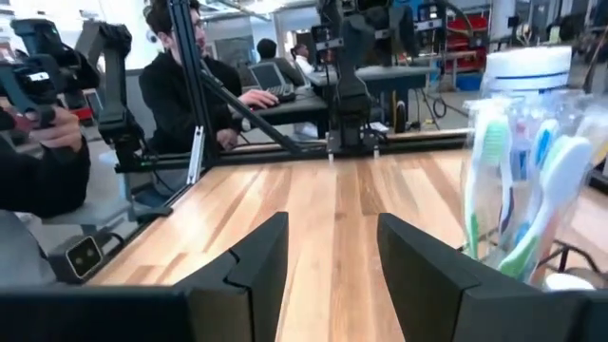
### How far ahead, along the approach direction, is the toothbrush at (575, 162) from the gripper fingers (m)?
0.059 metres

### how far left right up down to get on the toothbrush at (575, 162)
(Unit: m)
right: 0.133 metres; up: 0.003 metres

